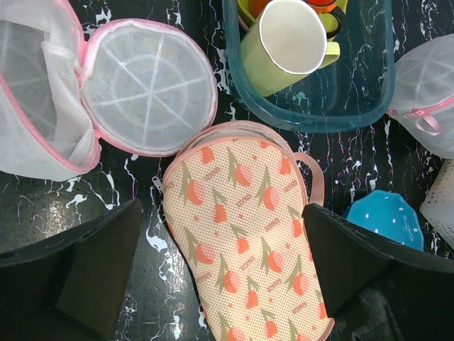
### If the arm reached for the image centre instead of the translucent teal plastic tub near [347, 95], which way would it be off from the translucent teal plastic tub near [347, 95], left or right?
left

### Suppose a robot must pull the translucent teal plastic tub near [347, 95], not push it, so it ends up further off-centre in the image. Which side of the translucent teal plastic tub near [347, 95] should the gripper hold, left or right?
right

